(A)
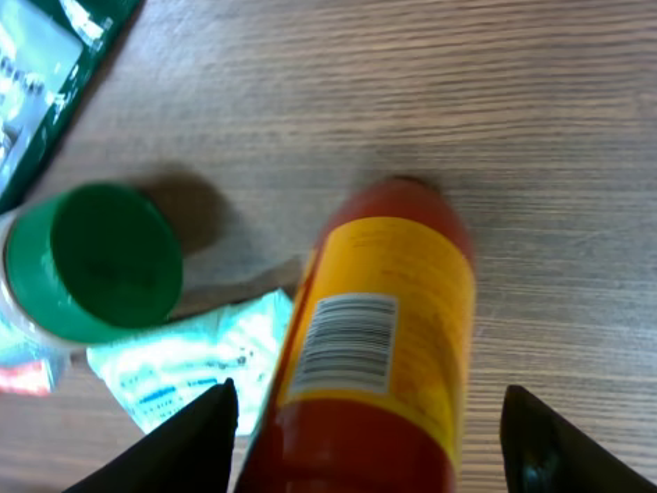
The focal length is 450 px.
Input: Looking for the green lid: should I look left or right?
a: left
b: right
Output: a
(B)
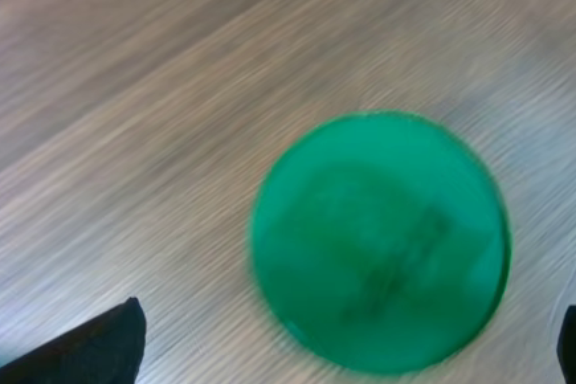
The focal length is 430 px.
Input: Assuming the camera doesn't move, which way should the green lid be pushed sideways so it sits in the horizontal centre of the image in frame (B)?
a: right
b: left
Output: b
